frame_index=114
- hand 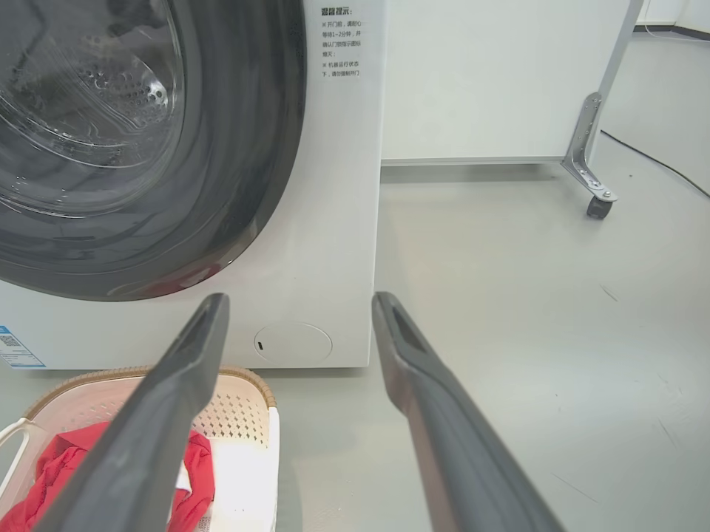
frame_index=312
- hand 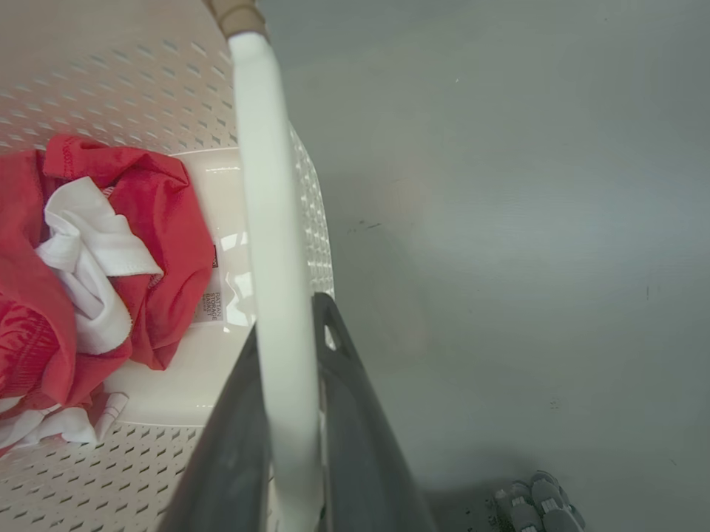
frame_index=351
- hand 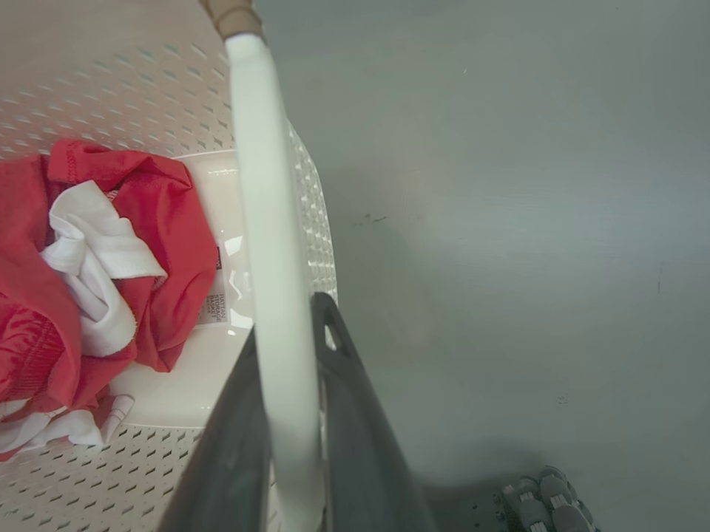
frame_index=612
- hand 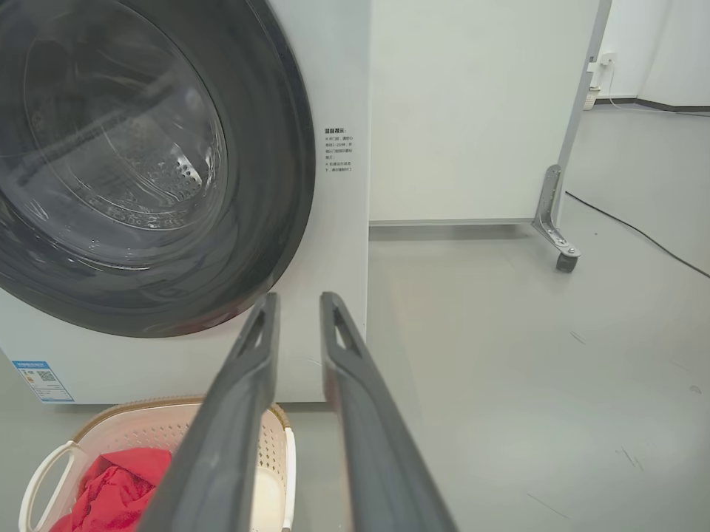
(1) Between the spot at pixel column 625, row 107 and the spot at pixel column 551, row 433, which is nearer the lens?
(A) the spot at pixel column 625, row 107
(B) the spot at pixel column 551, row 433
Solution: B
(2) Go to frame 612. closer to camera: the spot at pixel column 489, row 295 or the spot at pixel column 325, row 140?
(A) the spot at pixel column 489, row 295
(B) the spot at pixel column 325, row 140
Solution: B
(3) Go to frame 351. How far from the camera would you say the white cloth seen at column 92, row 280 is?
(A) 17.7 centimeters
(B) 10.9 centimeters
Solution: A
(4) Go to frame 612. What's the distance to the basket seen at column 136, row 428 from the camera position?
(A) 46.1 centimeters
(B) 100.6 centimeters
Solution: A
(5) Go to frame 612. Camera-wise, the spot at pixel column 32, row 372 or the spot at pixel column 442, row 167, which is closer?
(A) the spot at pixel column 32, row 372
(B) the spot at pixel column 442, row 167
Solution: A
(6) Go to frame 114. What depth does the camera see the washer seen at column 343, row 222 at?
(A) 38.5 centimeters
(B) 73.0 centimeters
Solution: A
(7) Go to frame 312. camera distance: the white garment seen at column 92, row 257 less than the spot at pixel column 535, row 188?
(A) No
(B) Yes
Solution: B
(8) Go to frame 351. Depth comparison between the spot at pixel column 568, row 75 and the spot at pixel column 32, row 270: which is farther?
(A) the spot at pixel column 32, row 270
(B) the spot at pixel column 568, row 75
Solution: B
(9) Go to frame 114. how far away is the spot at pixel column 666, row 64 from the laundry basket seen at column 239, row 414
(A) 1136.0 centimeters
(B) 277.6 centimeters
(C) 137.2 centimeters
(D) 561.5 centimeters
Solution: B
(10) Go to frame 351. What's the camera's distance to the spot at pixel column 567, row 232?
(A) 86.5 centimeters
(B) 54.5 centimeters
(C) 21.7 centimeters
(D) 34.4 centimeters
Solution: D
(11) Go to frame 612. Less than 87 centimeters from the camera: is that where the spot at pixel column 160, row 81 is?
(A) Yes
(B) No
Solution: A
